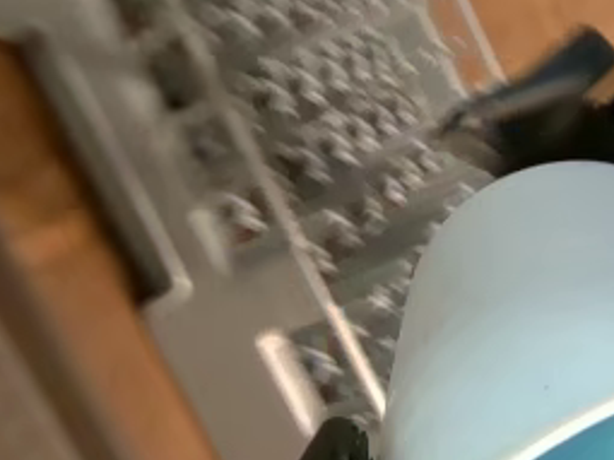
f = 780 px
pixel column 372, row 148 observed depth - 0.651 meters
estimated depth of pixel column 427, row 30 - 0.772 meters
pixel column 3, row 429 distance from lens - 0.332 meters
measured depth of pixel column 347, row 32 - 0.691 meters
pixel column 309, row 160 depth - 0.566 meters
distance between pixel column 415, row 164 and pixel column 309, row 160 - 0.178 meters
